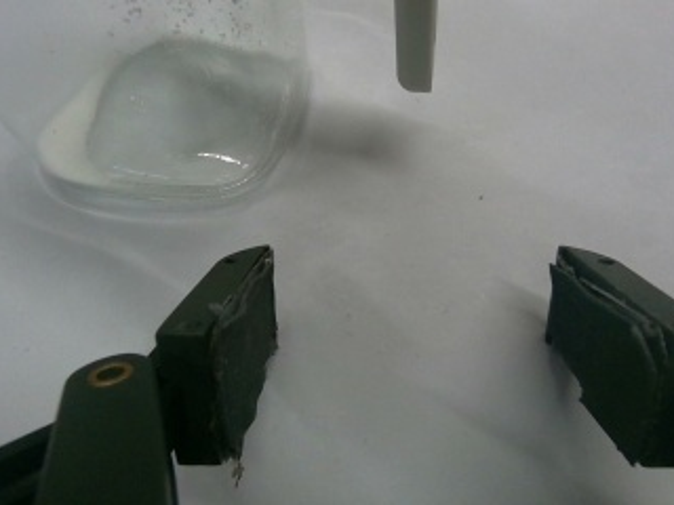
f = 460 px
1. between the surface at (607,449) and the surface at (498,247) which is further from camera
surface at (498,247)
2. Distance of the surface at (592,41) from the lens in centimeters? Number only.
15.5
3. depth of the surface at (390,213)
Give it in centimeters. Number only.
12.4
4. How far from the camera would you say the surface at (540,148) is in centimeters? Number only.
13.2
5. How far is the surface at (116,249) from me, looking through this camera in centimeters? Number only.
12.5
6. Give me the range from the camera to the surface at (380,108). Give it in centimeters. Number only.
14.4
